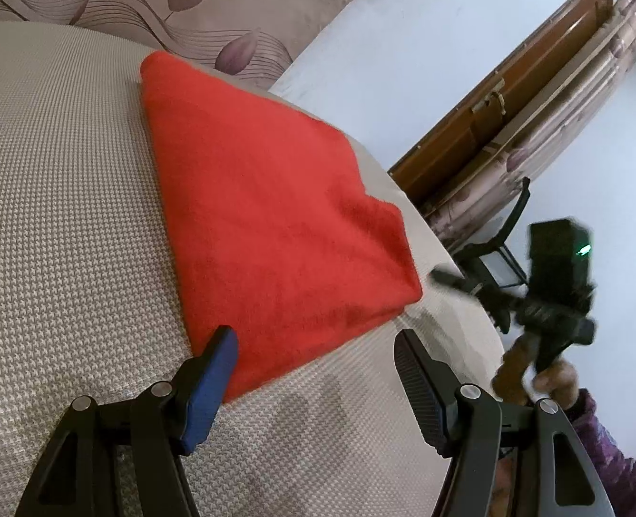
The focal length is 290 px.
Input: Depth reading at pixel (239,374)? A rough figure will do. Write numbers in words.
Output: twelve centimetres
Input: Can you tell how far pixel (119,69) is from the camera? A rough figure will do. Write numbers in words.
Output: nineteen centimetres
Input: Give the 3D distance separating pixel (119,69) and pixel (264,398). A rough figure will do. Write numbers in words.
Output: thirty-one centimetres
